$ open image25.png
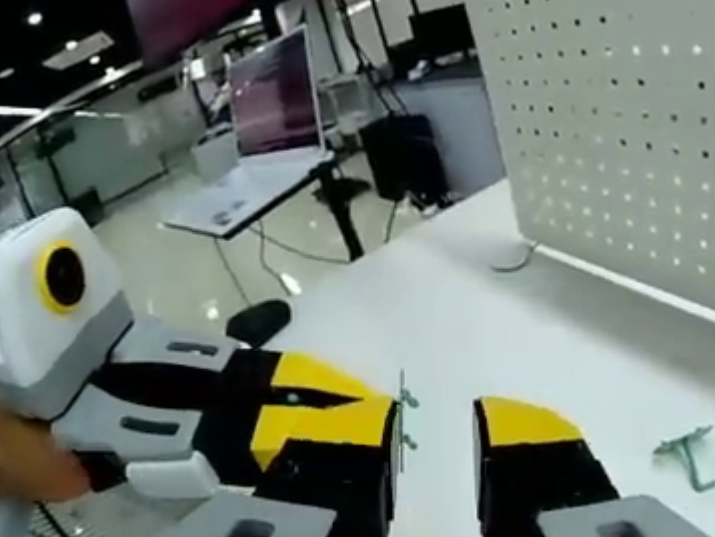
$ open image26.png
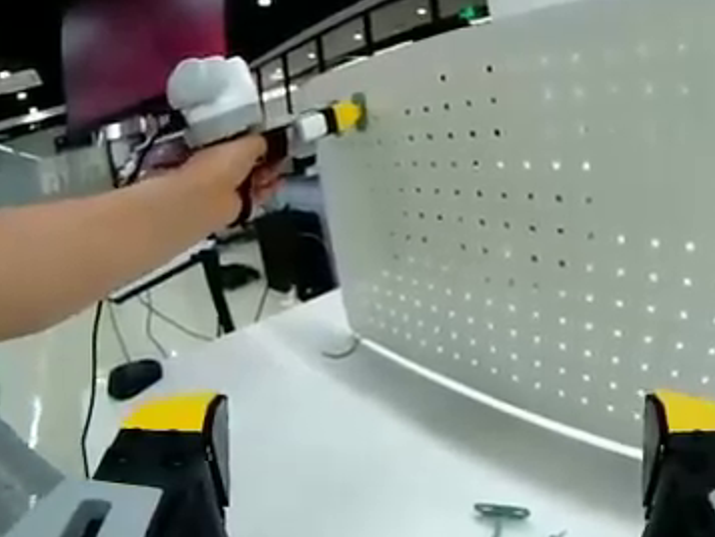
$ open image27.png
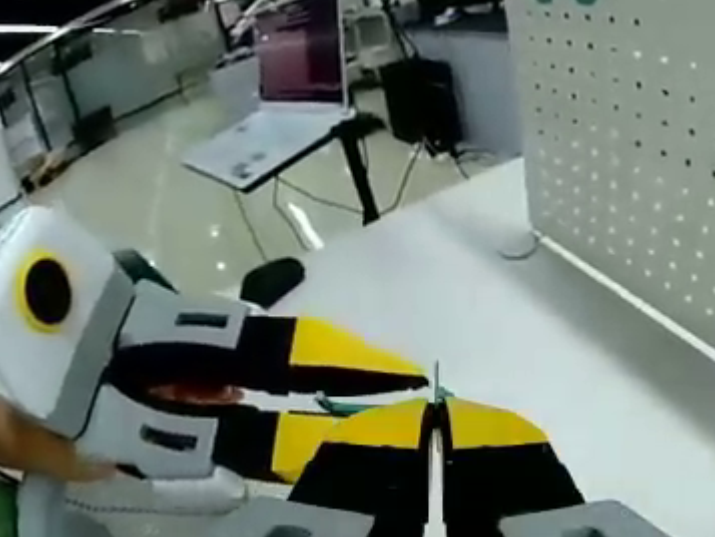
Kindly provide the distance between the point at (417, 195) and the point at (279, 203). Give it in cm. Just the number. 101.8
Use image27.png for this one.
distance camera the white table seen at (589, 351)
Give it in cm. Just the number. 35.3
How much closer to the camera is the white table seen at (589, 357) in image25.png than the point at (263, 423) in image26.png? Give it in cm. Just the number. 15.7
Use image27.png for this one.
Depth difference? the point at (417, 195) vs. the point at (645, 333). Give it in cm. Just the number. 198.0
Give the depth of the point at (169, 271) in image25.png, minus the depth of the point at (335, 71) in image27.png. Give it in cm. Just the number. 289.2
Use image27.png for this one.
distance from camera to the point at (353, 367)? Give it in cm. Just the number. 13.9
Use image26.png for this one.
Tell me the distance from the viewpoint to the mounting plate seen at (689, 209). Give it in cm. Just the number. 20.1
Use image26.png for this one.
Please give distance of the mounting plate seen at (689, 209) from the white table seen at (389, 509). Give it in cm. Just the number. 32.6
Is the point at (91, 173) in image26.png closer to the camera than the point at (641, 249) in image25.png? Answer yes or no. no
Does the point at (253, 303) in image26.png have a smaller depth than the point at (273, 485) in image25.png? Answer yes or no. no
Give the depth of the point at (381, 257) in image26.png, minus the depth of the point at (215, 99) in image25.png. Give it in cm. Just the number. -429.9
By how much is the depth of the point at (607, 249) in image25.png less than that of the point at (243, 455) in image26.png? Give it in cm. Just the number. 5.7
